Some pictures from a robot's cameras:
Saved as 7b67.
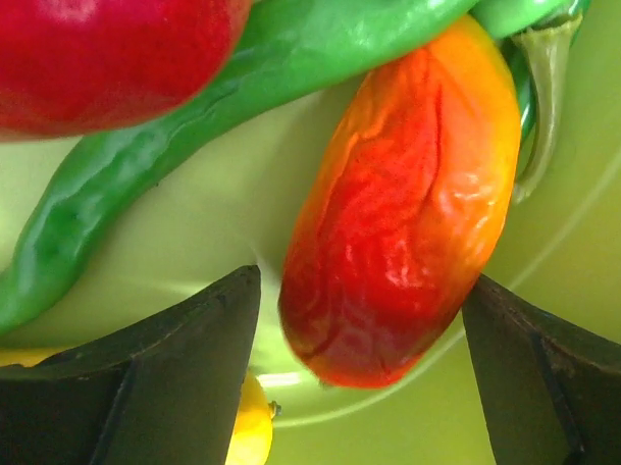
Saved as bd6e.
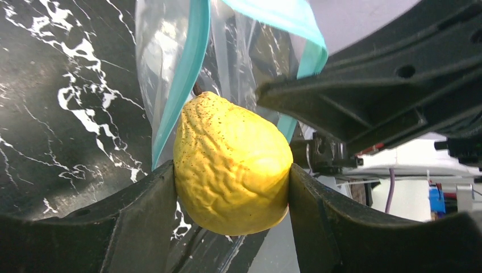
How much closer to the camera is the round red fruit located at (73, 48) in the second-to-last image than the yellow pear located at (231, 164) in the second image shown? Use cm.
5.5 cm.
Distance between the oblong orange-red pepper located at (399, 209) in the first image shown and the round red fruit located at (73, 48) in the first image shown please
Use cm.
6.7 cm.
